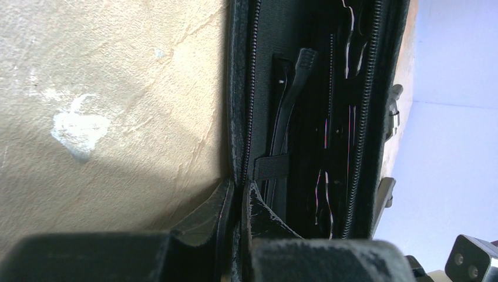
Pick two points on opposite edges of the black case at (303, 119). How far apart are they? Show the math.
Actual size ≈ 8.3 cm
Edges: (228, 119), (384, 119)
Size in pixels = 384 - 228 = 156 px
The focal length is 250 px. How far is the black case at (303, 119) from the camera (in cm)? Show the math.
Depth = focal length · actual size / size in pixels = 250 · 8.3 / 156 = 13.3 cm
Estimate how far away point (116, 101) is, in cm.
9.1
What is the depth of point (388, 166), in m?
0.664
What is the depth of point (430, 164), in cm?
73.4
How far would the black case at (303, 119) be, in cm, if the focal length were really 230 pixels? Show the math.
Depth = focal length · actual size / size in pixels = 230 · 8.3 / 156 = 12.2 cm
